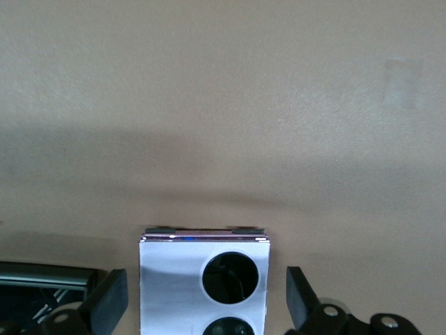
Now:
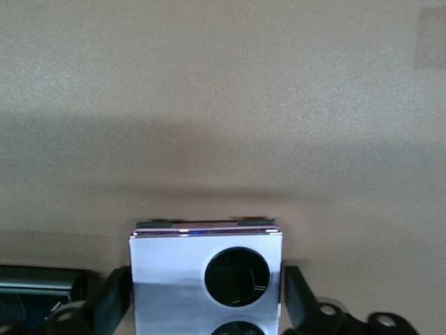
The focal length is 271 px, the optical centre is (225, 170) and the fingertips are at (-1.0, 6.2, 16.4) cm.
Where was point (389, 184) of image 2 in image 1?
[361, 202]
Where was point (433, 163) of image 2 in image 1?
[398, 185]
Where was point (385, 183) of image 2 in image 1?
[358, 201]
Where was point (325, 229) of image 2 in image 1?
[306, 239]
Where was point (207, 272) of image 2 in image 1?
[204, 273]
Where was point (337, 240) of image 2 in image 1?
[317, 249]
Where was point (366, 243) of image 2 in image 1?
[341, 252]
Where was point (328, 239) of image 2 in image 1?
[309, 248]
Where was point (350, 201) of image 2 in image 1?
[328, 215]
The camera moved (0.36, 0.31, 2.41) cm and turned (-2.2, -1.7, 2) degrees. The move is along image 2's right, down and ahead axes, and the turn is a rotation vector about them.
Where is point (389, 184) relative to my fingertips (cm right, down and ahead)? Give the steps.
In image 1: (361, 202)
Lens distortion: small, but there's too little parallax to triangulate reliably
Estimated depth ≈ 14.5 cm
Right of the camera = (x − centre x) × depth ÷ focal length = (389 − 225) × 14.5 ÷ 271 = 8.8 cm
Down from the camera = (y − centre y) × depth ÷ focal length = (184 − 170) × 14.5 ÷ 271 = 0.7 cm
Offset = (right, down, depth) − fingertips = (8.8, 0.7, 14.5) − (-1.0, 6.2, 16.4) = (9.8, -5.5, -1.9) cm
Would closing now pinch that exact spot? no
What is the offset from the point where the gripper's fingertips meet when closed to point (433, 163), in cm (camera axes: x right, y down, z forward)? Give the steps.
In image 1: (398, 185)
Lens distortion: small
Corrected for the turn = (398, 185) rotated by (2.2, 1.7, -2) degrees = (410, 168)
Parallax in x = 410 − 433 = -23 px
Pixels from centre = 410 − 225 = 185 px
Depth = (focal length × move right − pixels from centre × move ahead) ÷ parallax = (271 × 0.36 − 185 × 2.41) ÷ (-23) = (97.56 − 445.85) ÷ (-23) = -348.29 ÷ (-23) = 15.1 cm
Right of the camera ≈ 11.8 cm
Down from the camera ≈ -0.4 cm
Offset = (right, down, depth) − fingertips = (11.8, -0.4, 15.1) − (-1.0, 6.2, 16.4) = (12.8, -6.6, -1.3) cm
Would closing now pinch that exact spot? no
